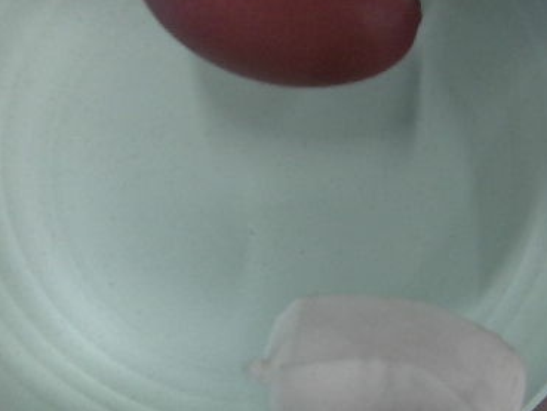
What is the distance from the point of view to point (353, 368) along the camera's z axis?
0.152 meters

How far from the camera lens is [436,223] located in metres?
0.201

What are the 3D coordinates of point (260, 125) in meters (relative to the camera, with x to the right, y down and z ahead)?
(-0.003, -0.022, 0.191)

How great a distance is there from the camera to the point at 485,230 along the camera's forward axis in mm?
199

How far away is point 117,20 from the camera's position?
18.1cm

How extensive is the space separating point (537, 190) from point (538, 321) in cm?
4.0

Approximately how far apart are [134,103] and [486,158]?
3.84 inches

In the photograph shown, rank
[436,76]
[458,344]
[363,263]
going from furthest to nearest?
[363,263] > [436,76] > [458,344]

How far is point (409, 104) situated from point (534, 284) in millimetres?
65

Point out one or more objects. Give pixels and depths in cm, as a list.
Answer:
- white bun (390, 404): 15.0 cm

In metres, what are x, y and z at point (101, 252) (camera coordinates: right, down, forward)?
(-0.050, 0.014, 0.206)

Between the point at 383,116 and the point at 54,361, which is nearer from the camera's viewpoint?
the point at 383,116

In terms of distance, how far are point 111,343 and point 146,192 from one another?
5.2 centimetres

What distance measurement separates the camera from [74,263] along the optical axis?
0.207 meters

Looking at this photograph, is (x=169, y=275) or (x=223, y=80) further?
(x=169, y=275)

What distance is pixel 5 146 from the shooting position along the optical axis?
19.1 cm

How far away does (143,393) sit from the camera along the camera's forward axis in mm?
221

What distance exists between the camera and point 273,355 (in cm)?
16.4
